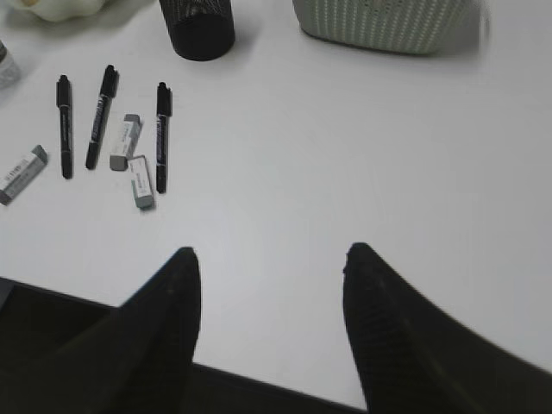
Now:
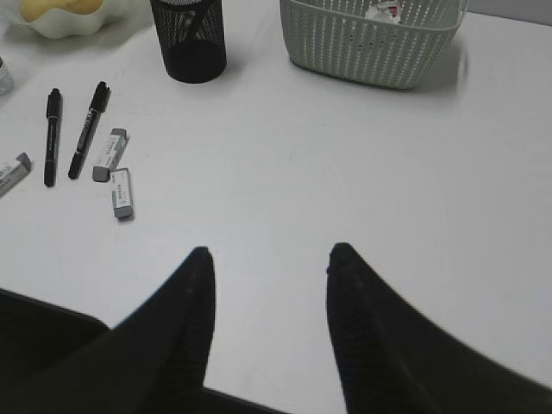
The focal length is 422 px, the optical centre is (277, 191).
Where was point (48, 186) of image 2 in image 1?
[67, 178]
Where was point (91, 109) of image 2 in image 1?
[102, 95]
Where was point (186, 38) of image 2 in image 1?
[191, 12]
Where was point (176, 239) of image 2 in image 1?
[199, 226]
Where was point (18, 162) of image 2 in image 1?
[34, 155]
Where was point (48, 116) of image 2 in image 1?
[59, 104]
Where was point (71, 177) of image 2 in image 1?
[88, 167]
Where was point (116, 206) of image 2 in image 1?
[136, 196]
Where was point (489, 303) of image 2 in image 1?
[520, 276]
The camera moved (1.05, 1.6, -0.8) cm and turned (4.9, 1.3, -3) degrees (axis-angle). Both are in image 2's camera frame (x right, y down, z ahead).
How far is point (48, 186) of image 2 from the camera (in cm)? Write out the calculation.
In image 1: (67, 178)
Lens distortion: small
Corrected for the turn = (67, 178) rotated by (-4.9, -1.3, 3) degrees = (55, 203)
Parallax in y = 203 - 186 = 17 px
Pixels from centre = 203 - 191 = 12 px
Depth = (focal length · move down - pixels from centre · move ahead) / parallax = (422 · 1.6 - 12 · (-0.8)) / 17 = (675.2 - (-9.6)) / 17 = 684.8 / 17 = 40.3 cm
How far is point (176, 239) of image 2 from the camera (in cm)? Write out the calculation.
In image 1: (199, 226)
Lens distortion: small
Corrected for the turn = (199, 226) rotated by (-4.9, -1.3, 3) degrees = (185, 258)
Parallax in y = 258 - 239 = 19 px
Pixels from centre = 258 - 191 = 67 px
Depth = (focal length · move down - pixels from centre · move ahead) / parallax = (422 · 1.6 - 67 · (-0.8)) / 19 = (675.2 - (-53.6)) / 19 = 728.8 / 19 = 38.4 cm
